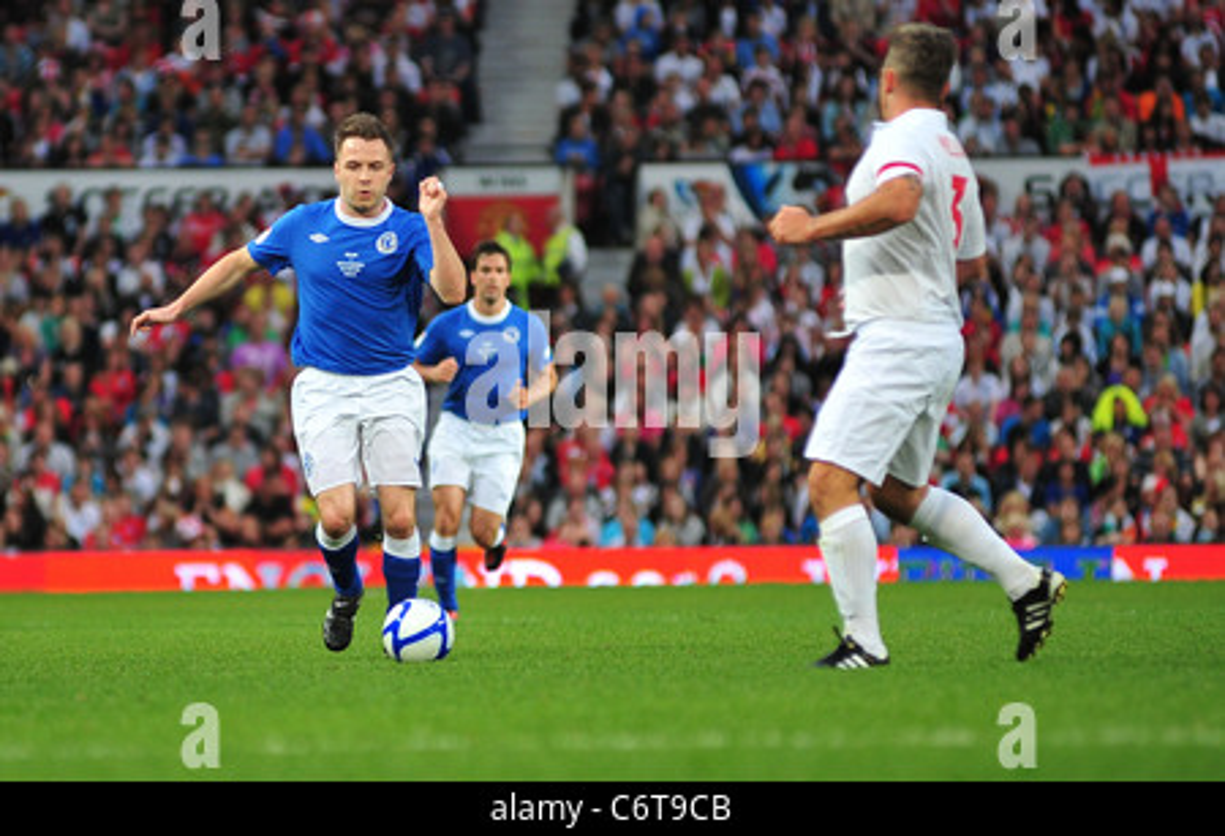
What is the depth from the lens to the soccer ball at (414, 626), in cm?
1935.9
